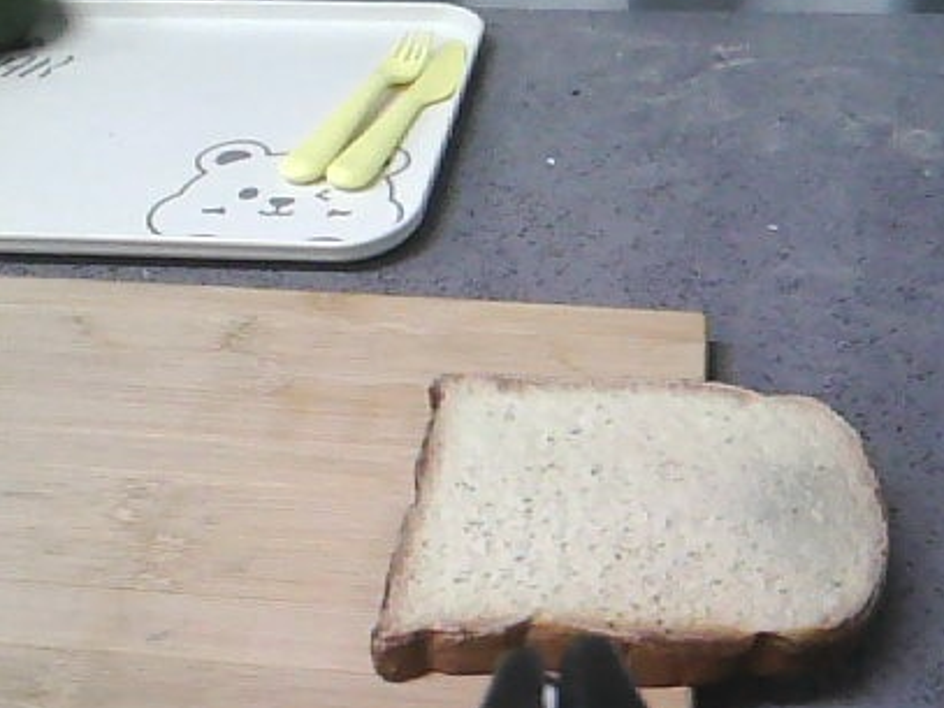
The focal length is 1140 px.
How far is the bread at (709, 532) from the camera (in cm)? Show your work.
True size ~ 13.5 cm
Endpoints: (402, 527), (884, 536)
Size in the image = sqrt((884 - 402)**2 + (536 - 527)**2) = 482 px
Depth = focal length * true size / size in the image = 1140 * 13.5 / 482 = 31.9 cm
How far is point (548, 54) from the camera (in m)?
0.655
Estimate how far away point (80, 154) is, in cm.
56.2
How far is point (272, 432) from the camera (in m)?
0.383
